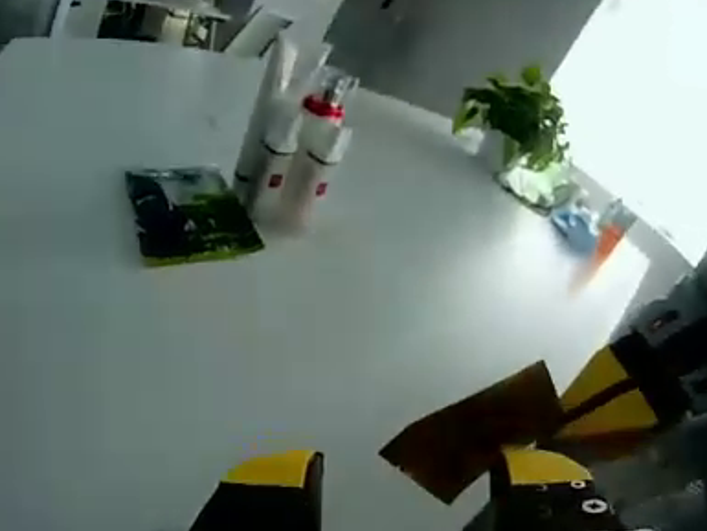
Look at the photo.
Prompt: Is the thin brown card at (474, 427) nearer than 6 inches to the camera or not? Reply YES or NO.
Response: YES.

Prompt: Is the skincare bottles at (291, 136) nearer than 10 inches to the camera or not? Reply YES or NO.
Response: NO.

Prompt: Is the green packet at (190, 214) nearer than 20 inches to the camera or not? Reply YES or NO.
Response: YES.

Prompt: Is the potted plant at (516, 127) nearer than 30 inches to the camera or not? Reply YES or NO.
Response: NO.

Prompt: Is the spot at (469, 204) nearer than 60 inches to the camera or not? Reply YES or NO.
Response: YES.

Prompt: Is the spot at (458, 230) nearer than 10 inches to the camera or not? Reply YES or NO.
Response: NO.

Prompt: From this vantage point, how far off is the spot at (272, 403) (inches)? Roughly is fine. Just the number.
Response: 9

